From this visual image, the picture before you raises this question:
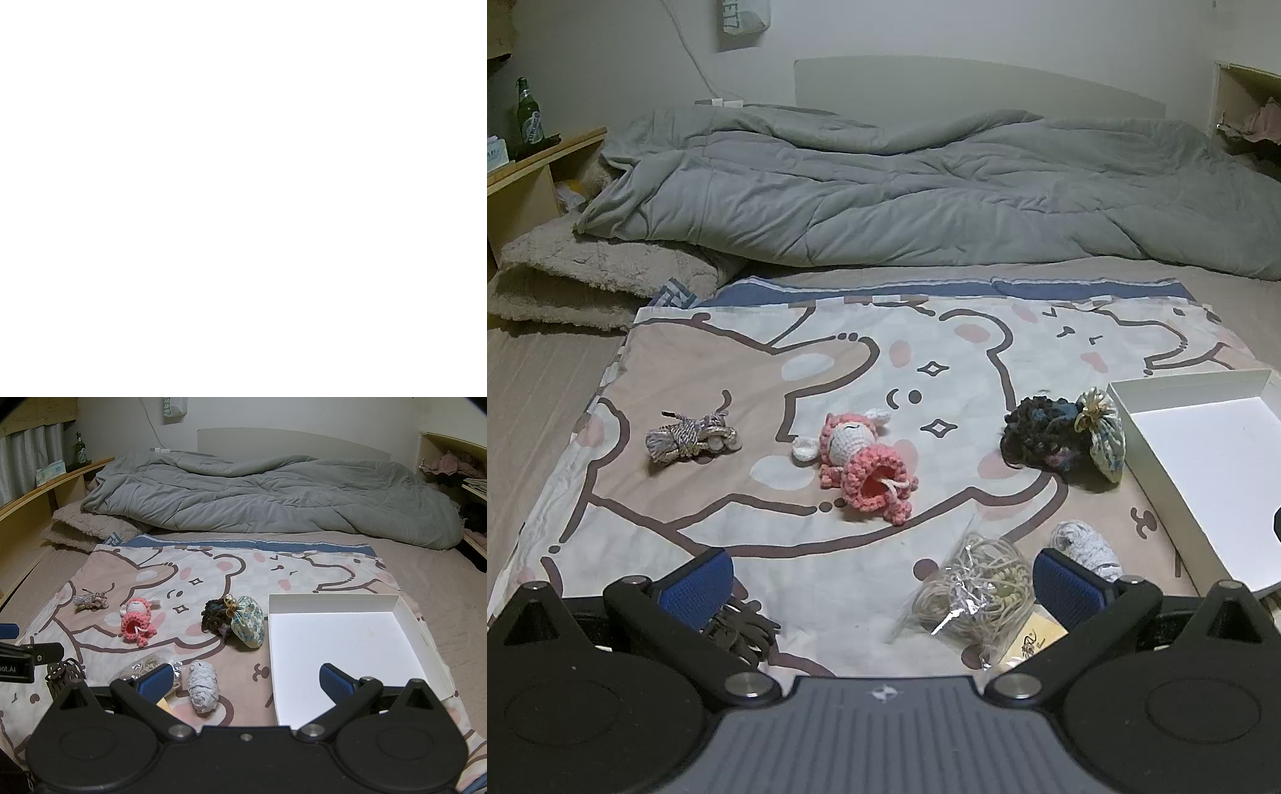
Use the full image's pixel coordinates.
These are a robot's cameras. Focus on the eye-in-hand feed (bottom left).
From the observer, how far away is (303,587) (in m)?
0.547

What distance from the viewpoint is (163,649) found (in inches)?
15.69

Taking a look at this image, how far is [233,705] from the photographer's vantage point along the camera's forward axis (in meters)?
0.325

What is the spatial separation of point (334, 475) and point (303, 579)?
73.5 cm

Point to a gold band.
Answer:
[230, 603]

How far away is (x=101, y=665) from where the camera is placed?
1.199ft

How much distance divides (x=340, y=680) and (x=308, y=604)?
0.379 meters

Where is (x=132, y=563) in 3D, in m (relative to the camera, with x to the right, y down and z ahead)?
(-0.360, -0.138, 0.625)

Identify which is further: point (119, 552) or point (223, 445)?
point (223, 445)

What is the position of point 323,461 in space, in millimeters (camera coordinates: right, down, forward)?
(386, -755, 944)

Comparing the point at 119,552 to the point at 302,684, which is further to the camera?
the point at 119,552

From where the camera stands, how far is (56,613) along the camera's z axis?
452 millimetres

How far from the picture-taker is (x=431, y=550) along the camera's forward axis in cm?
76.2

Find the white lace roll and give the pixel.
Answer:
[202,686]

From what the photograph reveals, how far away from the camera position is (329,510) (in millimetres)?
791

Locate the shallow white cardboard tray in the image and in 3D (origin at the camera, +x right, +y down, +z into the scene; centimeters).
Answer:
(407,616), at (35.3, 1.7, 41.4)

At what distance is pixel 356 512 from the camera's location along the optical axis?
78.4cm

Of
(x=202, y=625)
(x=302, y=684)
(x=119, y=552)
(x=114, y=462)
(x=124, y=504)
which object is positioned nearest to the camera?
(x=302, y=684)

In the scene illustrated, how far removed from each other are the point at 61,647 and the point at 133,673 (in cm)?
16.7

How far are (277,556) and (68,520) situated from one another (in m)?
0.825
